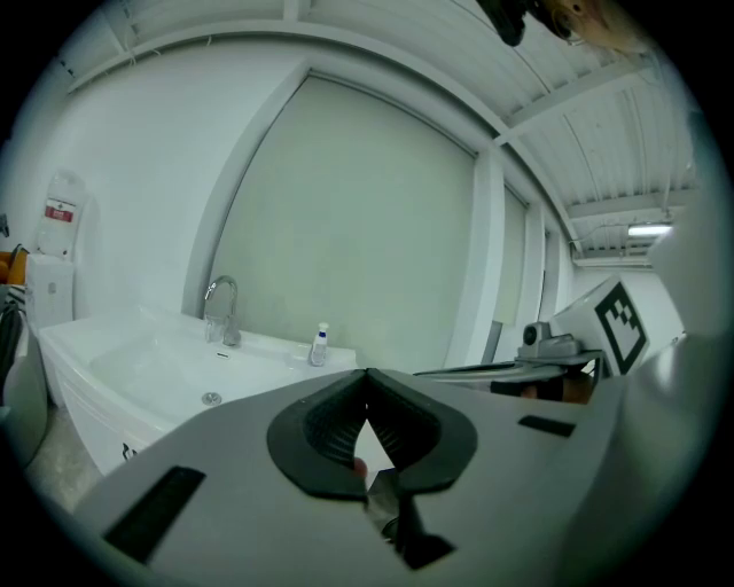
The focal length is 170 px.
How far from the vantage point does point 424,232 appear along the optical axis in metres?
1.020

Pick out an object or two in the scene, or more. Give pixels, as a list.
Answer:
- vanity (79, 368)

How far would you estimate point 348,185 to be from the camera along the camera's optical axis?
84.1 cm

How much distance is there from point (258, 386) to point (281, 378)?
8.5cm

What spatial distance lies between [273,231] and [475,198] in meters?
1.479

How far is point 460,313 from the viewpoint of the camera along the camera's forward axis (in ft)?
3.804

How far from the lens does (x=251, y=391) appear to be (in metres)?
0.470

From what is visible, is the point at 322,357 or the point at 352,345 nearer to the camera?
the point at 322,357

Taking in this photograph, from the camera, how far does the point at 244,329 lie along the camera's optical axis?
2.364 ft

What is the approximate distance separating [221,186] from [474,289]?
5.128ft

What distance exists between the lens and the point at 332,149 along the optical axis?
796mm

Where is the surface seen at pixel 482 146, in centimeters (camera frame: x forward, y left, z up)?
(108.0, -101.9, 127.5)

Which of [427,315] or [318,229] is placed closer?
[318,229]

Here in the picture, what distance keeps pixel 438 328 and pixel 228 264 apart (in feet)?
4.168

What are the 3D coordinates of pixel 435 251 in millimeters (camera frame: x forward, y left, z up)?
(1055, -444, 253)

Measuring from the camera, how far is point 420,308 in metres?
1.040

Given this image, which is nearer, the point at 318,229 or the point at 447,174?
the point at 318,229

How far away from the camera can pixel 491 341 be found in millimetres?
1629
